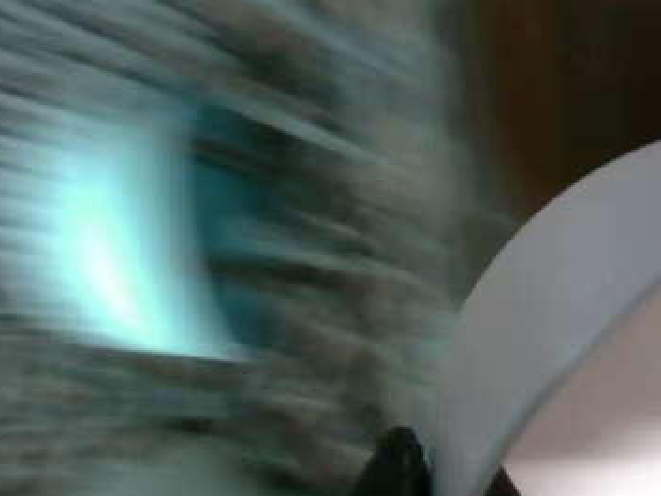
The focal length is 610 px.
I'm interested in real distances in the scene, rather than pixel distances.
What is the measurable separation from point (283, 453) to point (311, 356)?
0.049 m

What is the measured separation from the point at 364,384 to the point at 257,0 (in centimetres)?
20.2

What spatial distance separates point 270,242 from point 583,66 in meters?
0.167

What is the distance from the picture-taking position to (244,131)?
321 millimetres

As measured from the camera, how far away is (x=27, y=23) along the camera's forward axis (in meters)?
0.405

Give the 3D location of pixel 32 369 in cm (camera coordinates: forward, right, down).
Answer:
(38.4, -17.1, 7.1)

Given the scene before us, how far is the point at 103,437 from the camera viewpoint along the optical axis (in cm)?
35.3

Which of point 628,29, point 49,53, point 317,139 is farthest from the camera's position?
point 49,53

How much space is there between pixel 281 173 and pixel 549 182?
0.131 metres

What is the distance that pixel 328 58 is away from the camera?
300mm

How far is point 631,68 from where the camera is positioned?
233mm

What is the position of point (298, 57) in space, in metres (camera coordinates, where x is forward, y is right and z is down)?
(0.309, -0.015, -0.095)

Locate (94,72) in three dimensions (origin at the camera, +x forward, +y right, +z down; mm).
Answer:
(376, -135, -102)

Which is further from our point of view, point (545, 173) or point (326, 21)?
point (326, 21)

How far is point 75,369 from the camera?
366 millimetres

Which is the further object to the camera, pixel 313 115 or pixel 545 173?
pixel 313 115

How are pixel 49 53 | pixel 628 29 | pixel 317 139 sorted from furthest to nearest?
pixel 49 53 → pixel 317 139 → pixel 628 29

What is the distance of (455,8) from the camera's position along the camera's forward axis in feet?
0.891

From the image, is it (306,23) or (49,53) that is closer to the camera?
(306,23)

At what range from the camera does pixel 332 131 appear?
297 millimetres

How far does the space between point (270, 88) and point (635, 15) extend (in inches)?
6.91

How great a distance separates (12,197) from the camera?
40.3 centimetres

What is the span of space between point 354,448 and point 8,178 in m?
0.277
